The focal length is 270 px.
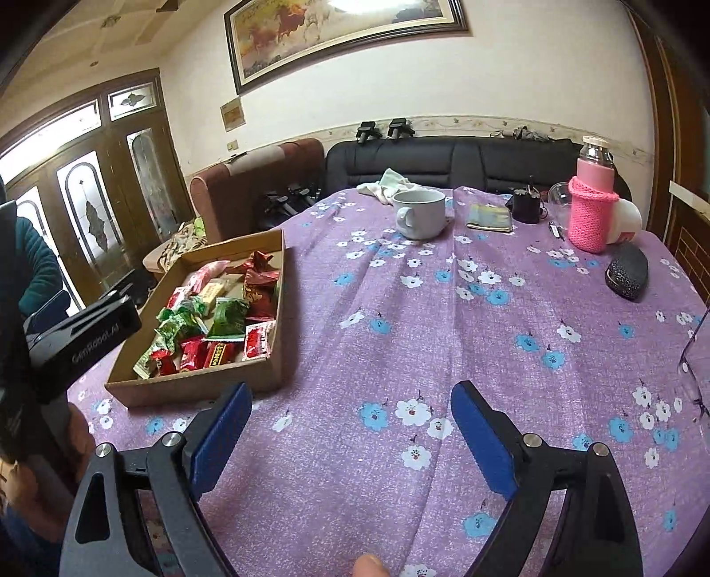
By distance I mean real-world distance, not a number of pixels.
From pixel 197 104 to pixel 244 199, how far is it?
199.6 cm

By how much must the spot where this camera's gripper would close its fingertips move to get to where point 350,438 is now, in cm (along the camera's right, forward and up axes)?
(-0.1, 4.9, -5.8)

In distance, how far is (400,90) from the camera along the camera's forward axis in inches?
51.11

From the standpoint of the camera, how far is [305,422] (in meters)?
0.19

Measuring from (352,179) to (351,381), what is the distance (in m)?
1.58

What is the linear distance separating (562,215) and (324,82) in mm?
1876

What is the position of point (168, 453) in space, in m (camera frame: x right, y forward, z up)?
(-0.056, 0.060, -0.045)

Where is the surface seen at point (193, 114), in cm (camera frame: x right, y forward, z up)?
(-173.0, 205.9, 210.5)

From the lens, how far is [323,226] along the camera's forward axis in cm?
50.9

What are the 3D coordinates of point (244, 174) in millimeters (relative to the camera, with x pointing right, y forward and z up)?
(-576, 1280, 714)

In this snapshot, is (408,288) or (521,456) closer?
(521,456)

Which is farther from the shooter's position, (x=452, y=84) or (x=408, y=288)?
(x=452, y=84)

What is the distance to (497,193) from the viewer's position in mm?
1180

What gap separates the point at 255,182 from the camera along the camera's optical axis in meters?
1.35

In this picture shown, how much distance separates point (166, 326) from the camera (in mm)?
269

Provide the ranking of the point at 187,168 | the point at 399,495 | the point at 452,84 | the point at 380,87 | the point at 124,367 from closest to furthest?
the point at 399,495 → the point at 124,367 → the point at 452,84 → the point at 380,87 → the point at 187,168

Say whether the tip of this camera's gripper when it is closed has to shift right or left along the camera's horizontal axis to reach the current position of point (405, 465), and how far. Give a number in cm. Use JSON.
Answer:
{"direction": "right", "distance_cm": 3.5}

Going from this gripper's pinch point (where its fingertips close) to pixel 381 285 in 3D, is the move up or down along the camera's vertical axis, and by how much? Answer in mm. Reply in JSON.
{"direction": "up", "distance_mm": 60}

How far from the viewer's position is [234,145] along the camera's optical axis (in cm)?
214.4

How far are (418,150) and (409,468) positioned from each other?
154.7cm

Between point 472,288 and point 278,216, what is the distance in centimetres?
134.3

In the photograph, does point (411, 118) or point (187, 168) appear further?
point (187, 168)

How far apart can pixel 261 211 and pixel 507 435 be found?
1585mm

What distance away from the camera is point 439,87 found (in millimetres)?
1180

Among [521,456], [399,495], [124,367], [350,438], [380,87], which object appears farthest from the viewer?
[380,87]

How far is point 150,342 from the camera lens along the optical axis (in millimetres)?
295

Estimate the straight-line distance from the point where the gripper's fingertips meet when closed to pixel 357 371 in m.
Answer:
0.10
